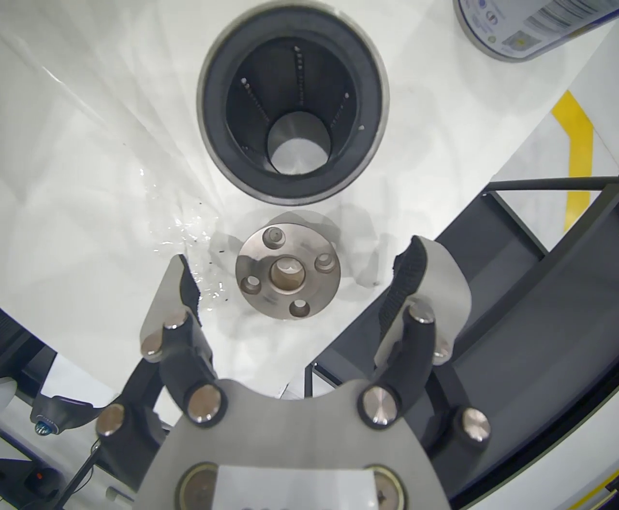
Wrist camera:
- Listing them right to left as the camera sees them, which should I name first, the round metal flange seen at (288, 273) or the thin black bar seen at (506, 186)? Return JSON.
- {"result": "the thin black bar"}
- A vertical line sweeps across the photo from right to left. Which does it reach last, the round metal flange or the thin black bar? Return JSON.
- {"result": "the round metal flange"}
